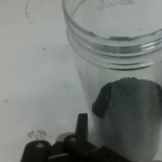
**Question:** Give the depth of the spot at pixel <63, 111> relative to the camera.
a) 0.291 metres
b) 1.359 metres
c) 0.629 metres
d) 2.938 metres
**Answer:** a

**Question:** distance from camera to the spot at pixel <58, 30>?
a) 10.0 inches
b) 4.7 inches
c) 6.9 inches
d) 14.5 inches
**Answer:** d

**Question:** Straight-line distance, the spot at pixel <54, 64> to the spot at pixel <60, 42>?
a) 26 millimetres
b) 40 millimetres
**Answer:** b

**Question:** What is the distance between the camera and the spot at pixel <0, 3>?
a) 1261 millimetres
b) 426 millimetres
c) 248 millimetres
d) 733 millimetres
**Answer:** b

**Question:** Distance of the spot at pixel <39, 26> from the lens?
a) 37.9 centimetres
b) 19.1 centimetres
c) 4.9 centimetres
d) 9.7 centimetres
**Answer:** a

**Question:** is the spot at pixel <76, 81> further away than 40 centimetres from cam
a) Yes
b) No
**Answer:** b

